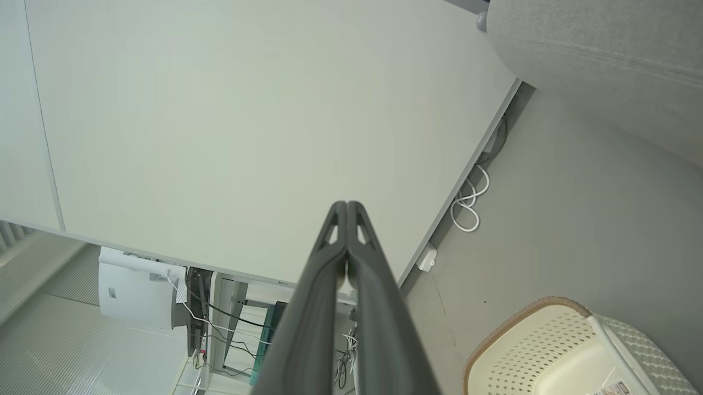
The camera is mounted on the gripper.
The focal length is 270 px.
Query: Identify whichever of the spot at pixel [280, 72] and the basket at [555, 351] lies farther from the camera.
1. the basket at [555, 351]
2. the spot at pixel [280, 72]
Result: 2
Query: The spot at pixel [294, 66] from the basket at [555, 351], distance?
1. 1630 mm
2. 770 mm
3. 364 mm
Result: 2
Query: If I'm looking through this camera, how far away is the spot at pixel [128, 55]?
1. 587 mm
2. 324 mm
Result: 1
Query: hey which is further back, the spot at pixel [556, 259] or the spot at pixel [294, 66]
1. the spot at pixel [294, 66]
2. the spot at pixel [556, 259]
Result: 1
Query: How far apart, point to point, are the spot at pixel [280, 72] and the spot at pixel [495, 46]?
1. 1880 mm
2. 227 mm
3. 460 mm
4. 930 mm
Result: 3
Query: Estimate how far from the lens the spot at pixel [495, 46] is.
1. 719 mm
2. 2623 mm
3. 376 mm
4. 1373 mm
Result: 3
